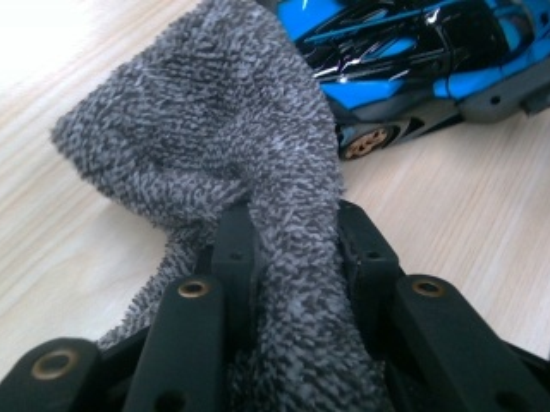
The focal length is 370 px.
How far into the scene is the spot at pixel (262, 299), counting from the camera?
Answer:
About 0.078 m.
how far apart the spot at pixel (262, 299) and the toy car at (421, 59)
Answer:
Looks like 0.108 m.
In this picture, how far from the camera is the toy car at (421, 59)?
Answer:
Around 0.136 m.
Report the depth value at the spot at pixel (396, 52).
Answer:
Roughly 0.135 m.
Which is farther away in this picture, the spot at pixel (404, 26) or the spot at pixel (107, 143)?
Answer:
The spot at pixel (404, 26) is further.
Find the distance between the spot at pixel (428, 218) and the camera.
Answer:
0.145 m.
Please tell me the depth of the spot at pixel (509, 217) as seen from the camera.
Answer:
About 0.150 m from the camera.
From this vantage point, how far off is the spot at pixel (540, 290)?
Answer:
About 0.140 m.
